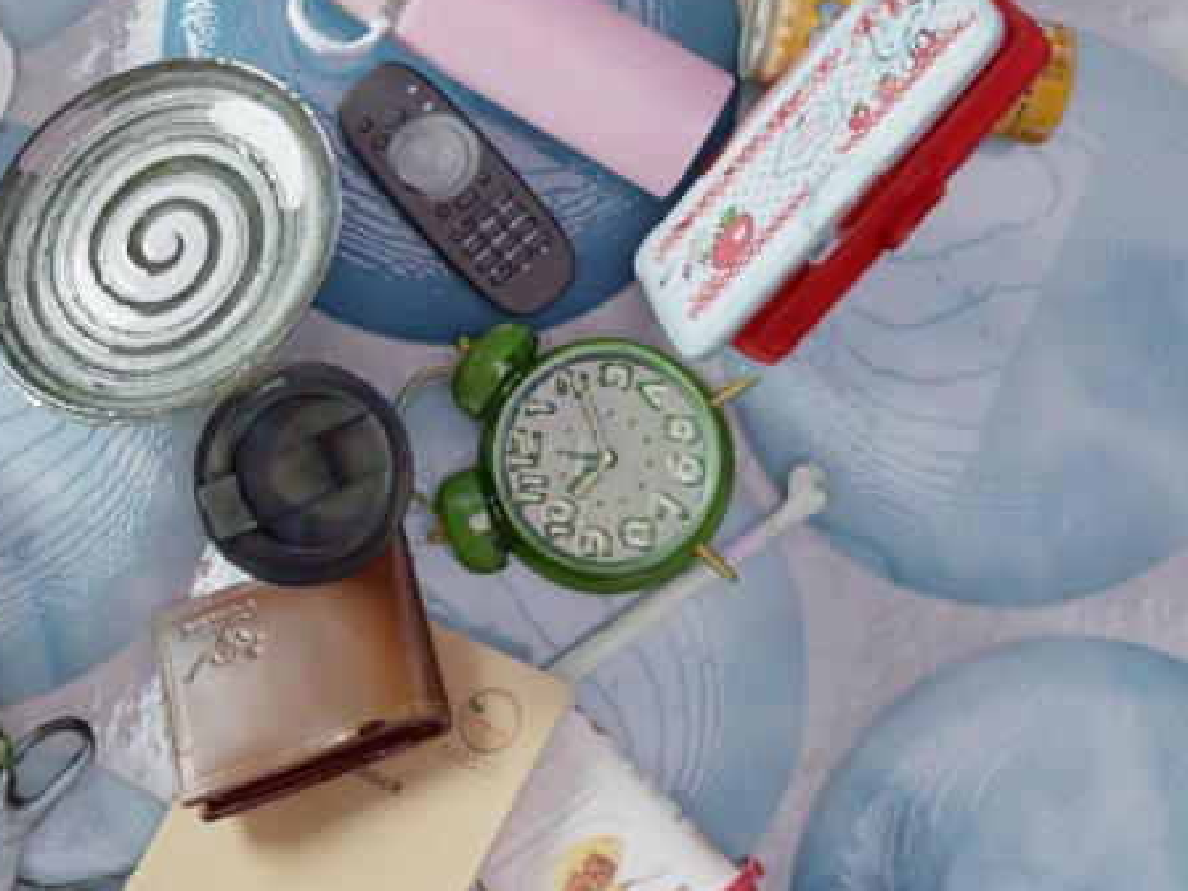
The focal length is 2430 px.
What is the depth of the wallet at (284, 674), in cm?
105.6
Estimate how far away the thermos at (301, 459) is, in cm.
103.9
